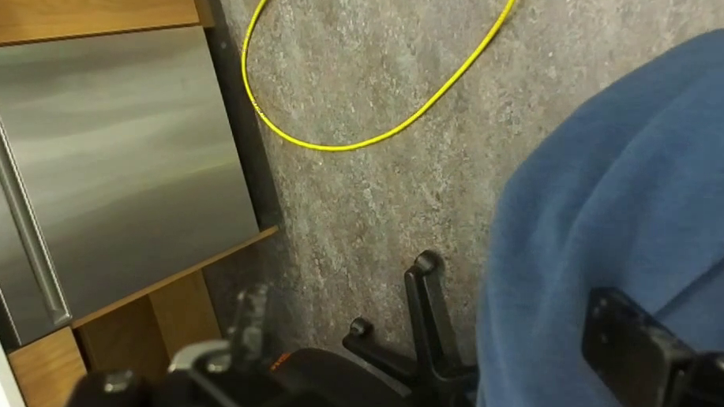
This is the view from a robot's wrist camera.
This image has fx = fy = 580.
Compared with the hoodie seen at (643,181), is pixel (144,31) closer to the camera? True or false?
false
